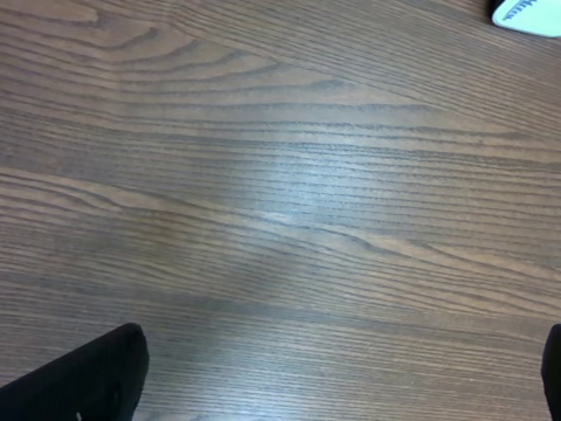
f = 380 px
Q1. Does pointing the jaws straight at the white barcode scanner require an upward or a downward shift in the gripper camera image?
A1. Head up to aim at the white barcode scanner.

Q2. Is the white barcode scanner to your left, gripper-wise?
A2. No.

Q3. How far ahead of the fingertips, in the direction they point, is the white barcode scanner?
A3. Approx. 29.9 centimeters.

